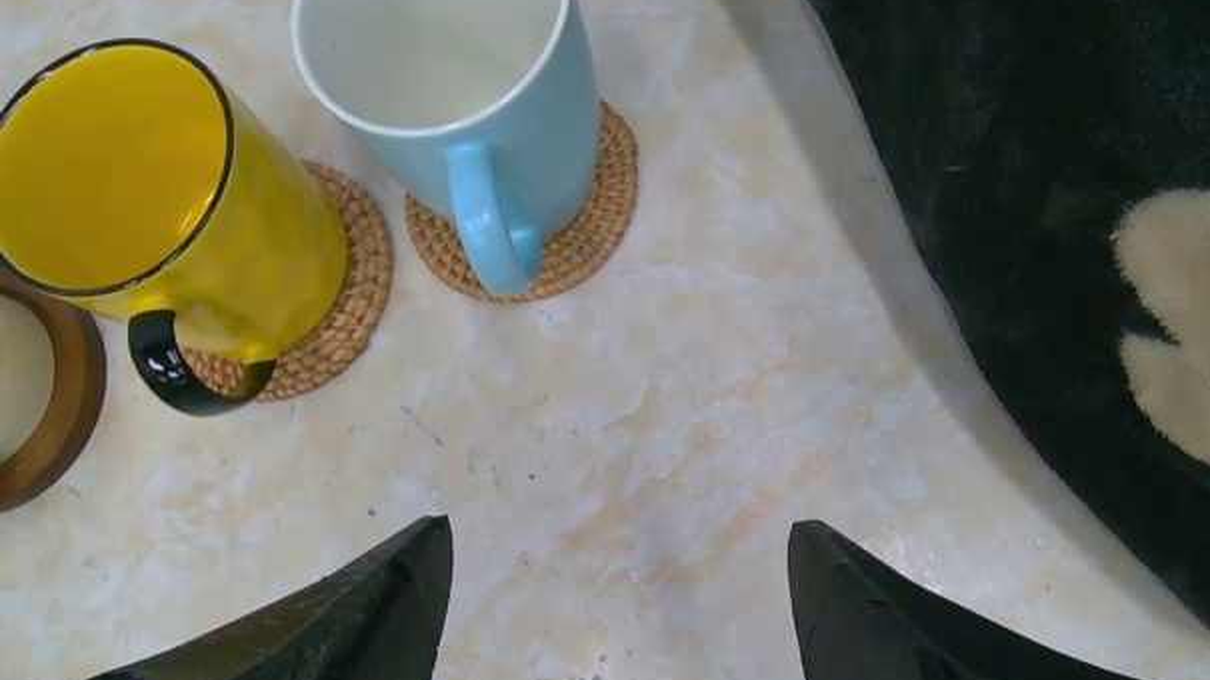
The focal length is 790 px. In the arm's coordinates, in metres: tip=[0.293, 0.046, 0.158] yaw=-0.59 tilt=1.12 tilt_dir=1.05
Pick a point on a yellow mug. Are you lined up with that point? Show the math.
Yellow mug: at (151, 173)
Where the gripper would land if lowered vertically: (684, 578)
Offset right in the image ≈ -0.196 m
Offset up in the image ≈ 0.149 m
Image right, in the arm's axes = (cos(yaw), sin(yaw)) = (cos(-0.59), sin(-0.59)) = (0.831, -0.556)
Image up, in the arm's axes = (-sin(yaw), cos(yaw)) = (0.556, 0.831)
Move = offset right × image right + offset up × image up = -0.196 × (0.831, -0.556) + 0.149 × (0.556, 0.831) = (-0.080, 0.233) m
New position = tip + move = (0.293, 0.046) + (-0.080, 0.233) = (0.213, 0.279) m
Distance to move = √((-0.080)² + 0.233²) = 0.246 m
Lined up (within 0.02 m)? 0.246 ≥ 0.02, so no
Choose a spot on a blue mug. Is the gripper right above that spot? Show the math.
Blue mug: at (449, 65)
Where the gripper would land if lowered vertically: (684, 578)
Offset right in the image ≈ -0.077 m
Offset up in the image ≈ 0.180 m
Image right, in the arm's axes = (cos(yaw), sin(yaw)) = (cos(-0.59), sin(-0.59)) = (0.831, -0.556)
Image up, in the arm's axes = (-sin(yaw), cos(yaw)) = (0.556, 0.831)
Move = offset right × image right + offset up × image up = -0.077 × (0.831, -0.556) + 0.180 × (0.556, 0.831) = (0.036, 0.192) m
New position = tip + move = (0.293, 0.046) + (0.036, 0.192) = (0.329, 0.238) m
Distance to move = √(0.036² + 0.192²) = 0.195 m
Lined up (within 0.02 m)? 0.195 ≥ 0.02, so no
